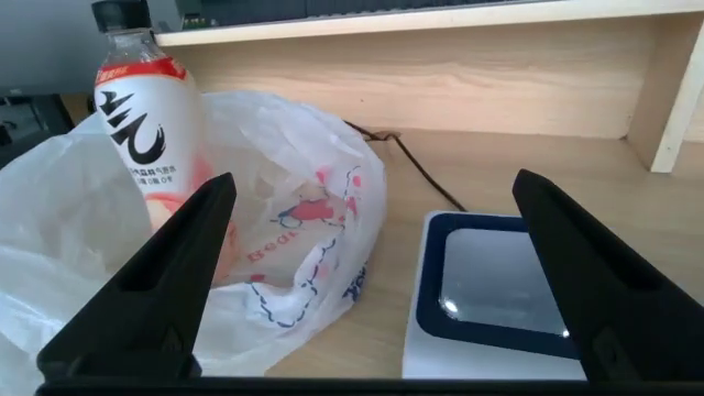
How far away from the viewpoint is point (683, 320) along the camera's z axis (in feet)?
0.214

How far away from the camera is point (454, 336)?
16.3 cm

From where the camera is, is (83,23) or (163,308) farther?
(83,23)

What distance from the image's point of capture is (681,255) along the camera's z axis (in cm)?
28.0

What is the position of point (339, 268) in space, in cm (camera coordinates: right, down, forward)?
(-0.7, 4.6, 23.7)

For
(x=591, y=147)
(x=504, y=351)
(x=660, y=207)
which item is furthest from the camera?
(x=591, y=147)

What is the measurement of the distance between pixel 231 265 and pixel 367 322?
0.139 m

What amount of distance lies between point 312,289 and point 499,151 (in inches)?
13.92

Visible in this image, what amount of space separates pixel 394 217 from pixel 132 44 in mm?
260

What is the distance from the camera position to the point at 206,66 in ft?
2.241

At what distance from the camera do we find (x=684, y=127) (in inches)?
14.24

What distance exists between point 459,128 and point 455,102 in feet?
0.129

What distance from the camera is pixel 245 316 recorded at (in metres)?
0.229

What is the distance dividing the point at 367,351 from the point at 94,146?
0.888ft

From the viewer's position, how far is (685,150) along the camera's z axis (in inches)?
16.47

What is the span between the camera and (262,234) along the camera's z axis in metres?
0.358

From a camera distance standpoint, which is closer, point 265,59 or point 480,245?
point 480,245

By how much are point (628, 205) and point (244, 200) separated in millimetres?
393

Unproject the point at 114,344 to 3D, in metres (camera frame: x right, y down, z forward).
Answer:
(-0.040, 0.025, 0.062)

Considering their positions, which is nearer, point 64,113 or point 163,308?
point 163,308

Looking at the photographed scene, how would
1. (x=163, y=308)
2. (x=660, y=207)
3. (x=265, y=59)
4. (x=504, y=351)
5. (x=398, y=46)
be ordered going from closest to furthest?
1. (x=163, y=308)
2. (x=504, y=351)
3. (x=660, y=207)
4. (x=398, y=46)
5. (x=265, y=59)

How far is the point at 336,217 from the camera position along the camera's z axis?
36.4 centimetres

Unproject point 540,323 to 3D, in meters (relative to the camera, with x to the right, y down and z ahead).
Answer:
(0.086, 0.057, 0.163)
